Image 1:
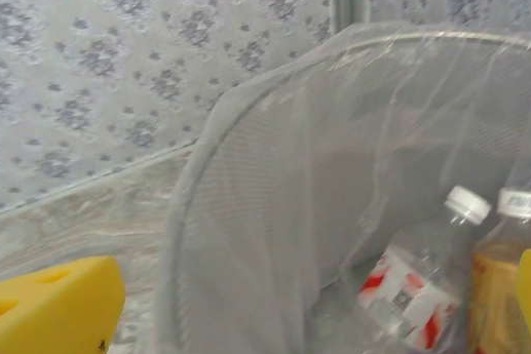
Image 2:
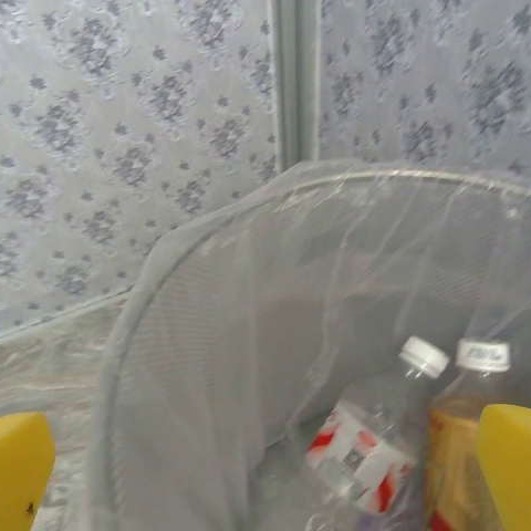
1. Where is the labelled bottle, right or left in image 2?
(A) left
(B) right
B
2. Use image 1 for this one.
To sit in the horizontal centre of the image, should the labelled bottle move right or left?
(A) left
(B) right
A
